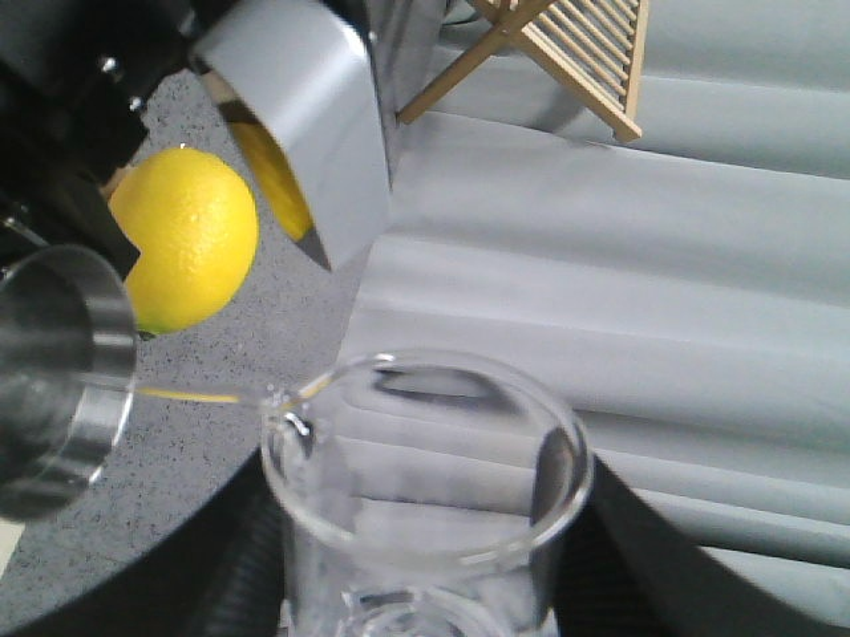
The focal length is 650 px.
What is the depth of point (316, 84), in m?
0.11
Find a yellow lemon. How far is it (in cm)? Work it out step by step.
Position in the image: (183, 206)
Edges: (171, 149), (205, 318)
Apparent size = sqrt((205 - 171)**2 + (318 - 149)**2) = 172 px
True size ~ 7.6 cm
Distance from the camera = focal length * true size / apparent size = 650 * 7.6 / 172 = 28.7 cm
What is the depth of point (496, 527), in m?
0.13
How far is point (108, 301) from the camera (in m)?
0.13
